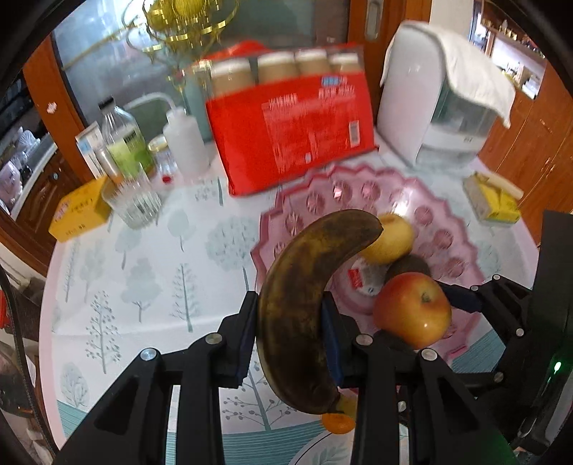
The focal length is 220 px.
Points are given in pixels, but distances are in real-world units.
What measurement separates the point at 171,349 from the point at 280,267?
0.213 meters

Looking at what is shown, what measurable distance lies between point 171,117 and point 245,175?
0.167 metres

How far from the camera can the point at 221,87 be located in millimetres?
221

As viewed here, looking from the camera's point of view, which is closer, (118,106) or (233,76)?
(233,76)

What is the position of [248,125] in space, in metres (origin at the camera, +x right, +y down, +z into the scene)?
(-0.048, -0.152, 0.254)

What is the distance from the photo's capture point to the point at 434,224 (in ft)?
0.835

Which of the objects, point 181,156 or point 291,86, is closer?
point 291,86

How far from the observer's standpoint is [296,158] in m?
0.309

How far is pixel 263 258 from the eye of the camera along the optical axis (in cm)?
21.2

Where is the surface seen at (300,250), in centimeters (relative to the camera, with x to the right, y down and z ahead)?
(0.8, 0.4, 11.3)

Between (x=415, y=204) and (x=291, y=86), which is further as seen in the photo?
(x=415, y=204)

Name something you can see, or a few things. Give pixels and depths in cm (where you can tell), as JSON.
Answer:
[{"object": "worktop", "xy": [143, 279], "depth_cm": 27.0}, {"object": "white appliance", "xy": [426, 104], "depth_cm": 24.9}, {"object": "yellow box", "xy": [77, 215]}]

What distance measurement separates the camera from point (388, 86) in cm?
31.5

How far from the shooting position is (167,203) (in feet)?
1.120

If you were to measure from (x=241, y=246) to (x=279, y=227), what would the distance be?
0.078m

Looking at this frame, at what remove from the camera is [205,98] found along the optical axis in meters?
0.232

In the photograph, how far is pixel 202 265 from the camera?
0.922 ft

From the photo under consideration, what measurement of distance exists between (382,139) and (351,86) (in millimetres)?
185
